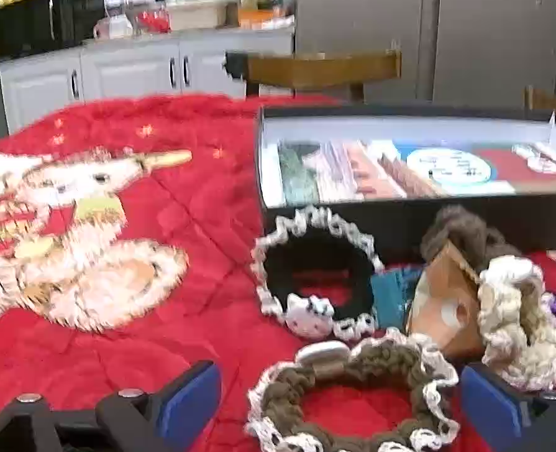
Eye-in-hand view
### Is the brown scrunchie at (352, 416) less than 70 mm out from the lens?
[a] Yes [b] No
b

### distance the brown scrunchie at (352, 416) and the spot at (405, 123)
[a] 336 mm [b] 1355 mm [c] 675 mm
a

### What's the distance from my viewpoint to the spot at (105, 83)?
[a] 1048 mm [b] 1848 mm [c] 3259 mm [d] 5747 mm
b

